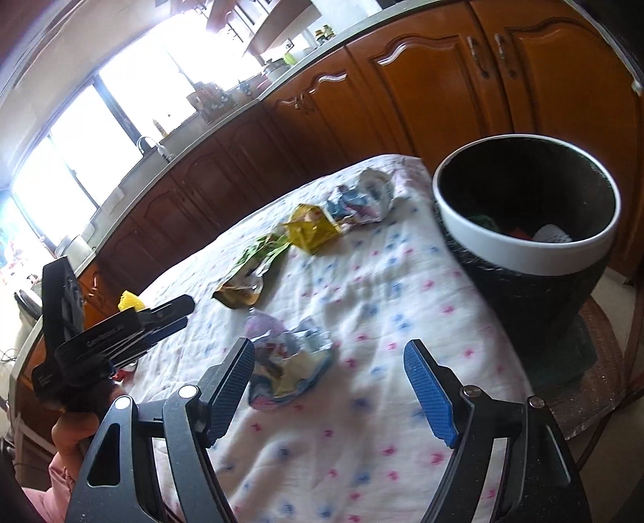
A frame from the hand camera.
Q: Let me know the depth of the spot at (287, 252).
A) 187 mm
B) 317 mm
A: B
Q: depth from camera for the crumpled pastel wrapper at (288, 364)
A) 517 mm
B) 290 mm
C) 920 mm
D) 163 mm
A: D
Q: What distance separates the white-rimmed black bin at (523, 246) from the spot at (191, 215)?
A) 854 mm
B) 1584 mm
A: B
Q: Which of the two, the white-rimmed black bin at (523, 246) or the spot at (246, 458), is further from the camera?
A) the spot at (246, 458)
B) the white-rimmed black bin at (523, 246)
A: A
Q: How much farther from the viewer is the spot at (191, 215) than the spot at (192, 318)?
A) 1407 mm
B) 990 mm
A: B
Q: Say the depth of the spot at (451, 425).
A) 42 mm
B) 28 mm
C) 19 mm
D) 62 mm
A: D
